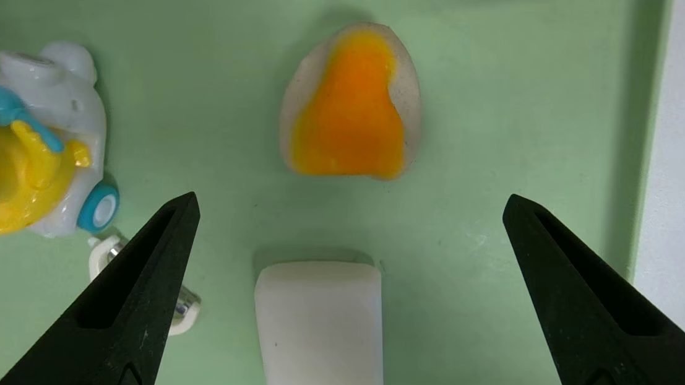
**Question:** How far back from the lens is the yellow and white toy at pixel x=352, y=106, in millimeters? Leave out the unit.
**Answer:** 133

